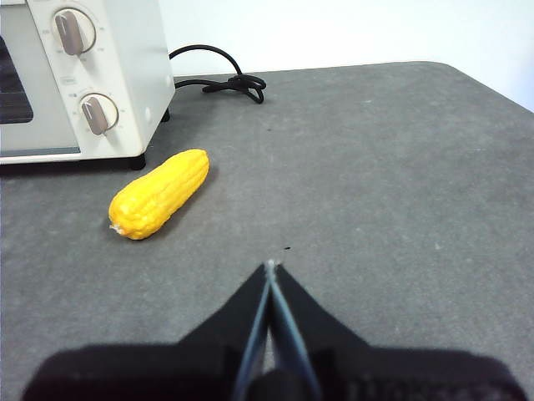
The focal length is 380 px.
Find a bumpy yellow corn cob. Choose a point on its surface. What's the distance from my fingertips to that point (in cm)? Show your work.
Where the fingertips would meet: at (273, 271), depth ≈ 13.4 cm
Bumpy yellow corn cob: at (159, 195), depth ≈ 32.6 cm
Forward = object depth - fingertip depth = 32.6 - 13.4 = 19.2 cm
Right of the fingertips ≈ -9.9 cm
Down from the fingertips ≈ -3.0 cm
Distance = sqrt(forward^2 + right^2 + down^2) = sqrt(19.2^2 + (-9.9)^2 + (-3.0)^2) = 21.8 cm
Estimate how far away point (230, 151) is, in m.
0.466
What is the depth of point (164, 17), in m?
0.686
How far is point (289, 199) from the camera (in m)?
0.375
